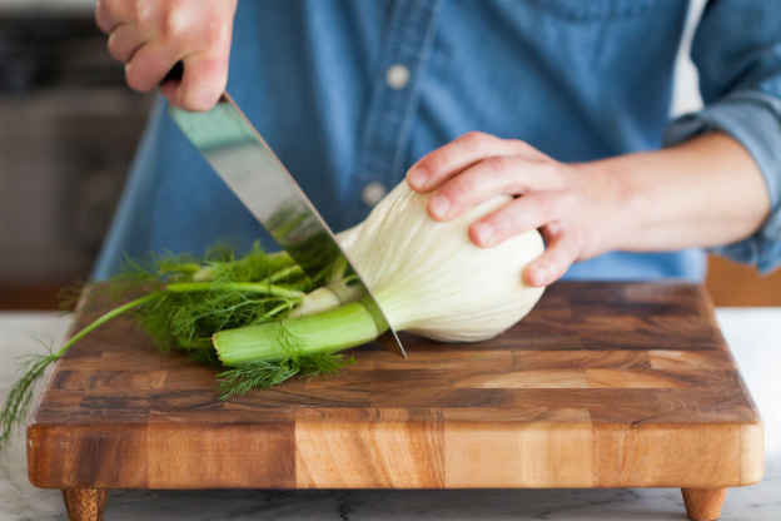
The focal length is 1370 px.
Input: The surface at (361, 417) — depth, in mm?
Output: It's roughly 731 mm from the lens.
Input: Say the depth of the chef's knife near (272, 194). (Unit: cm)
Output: Roughly 82.5 cm from the viewpoint.
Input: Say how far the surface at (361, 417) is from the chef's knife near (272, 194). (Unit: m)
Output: Close to 0.164 m.
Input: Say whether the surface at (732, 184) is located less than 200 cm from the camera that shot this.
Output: Yep
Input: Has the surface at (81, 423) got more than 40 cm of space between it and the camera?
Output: Yep
